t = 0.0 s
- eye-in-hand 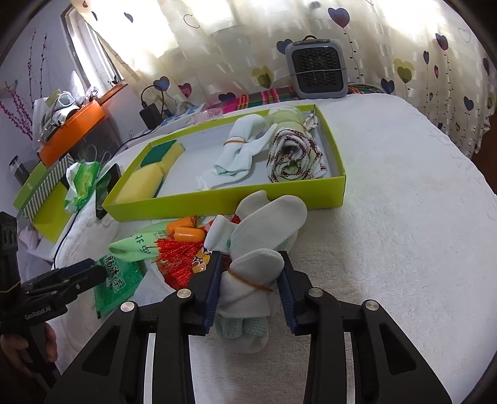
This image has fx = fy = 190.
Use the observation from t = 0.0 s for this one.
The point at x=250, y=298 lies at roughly 9cm from the camera.
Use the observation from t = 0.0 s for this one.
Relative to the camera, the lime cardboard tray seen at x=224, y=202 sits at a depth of 16cm.
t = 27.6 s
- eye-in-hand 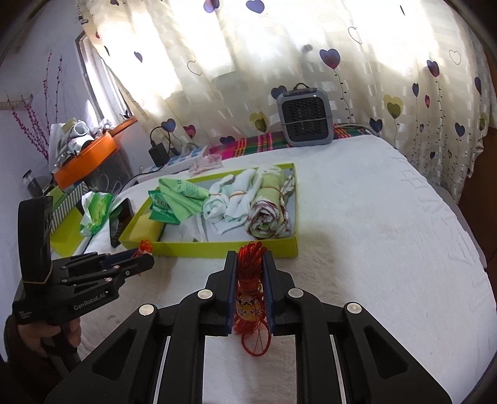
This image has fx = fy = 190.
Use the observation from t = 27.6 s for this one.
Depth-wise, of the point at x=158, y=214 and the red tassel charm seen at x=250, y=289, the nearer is the red tassel charm seen at x=250, y=289.
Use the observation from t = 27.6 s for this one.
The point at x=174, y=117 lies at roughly 51cm from the camera.
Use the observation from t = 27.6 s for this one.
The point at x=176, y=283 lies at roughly 22cm from the camera.
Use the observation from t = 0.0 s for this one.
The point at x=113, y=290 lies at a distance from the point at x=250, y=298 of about 15cm.
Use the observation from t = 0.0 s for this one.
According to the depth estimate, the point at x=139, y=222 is 21cm from the camera.
